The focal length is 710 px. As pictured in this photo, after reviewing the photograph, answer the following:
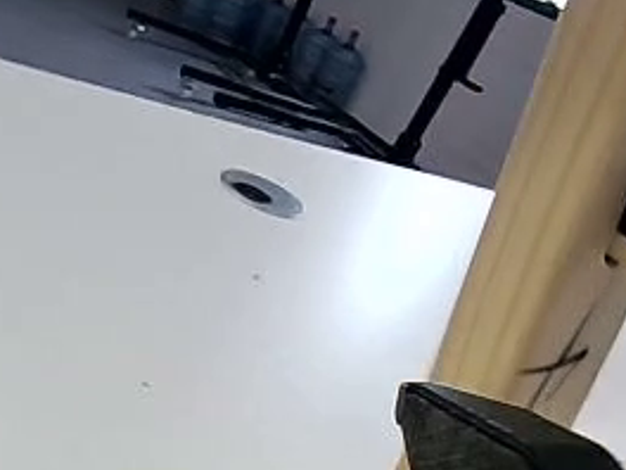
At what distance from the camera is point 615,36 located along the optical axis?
0.14 meters

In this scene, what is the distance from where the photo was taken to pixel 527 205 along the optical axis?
0.15 metres

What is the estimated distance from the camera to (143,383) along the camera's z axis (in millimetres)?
245

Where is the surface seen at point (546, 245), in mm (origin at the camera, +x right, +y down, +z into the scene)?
(44, 3, 151)

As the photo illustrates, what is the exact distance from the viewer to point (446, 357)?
158mm

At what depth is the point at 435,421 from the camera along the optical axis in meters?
0.09

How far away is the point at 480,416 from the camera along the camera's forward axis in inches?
3.33

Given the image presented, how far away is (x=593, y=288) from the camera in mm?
160

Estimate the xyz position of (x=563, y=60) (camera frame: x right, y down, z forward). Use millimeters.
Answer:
(44, -31, 147)

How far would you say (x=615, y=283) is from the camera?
162 mm

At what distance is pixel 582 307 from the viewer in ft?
0.52
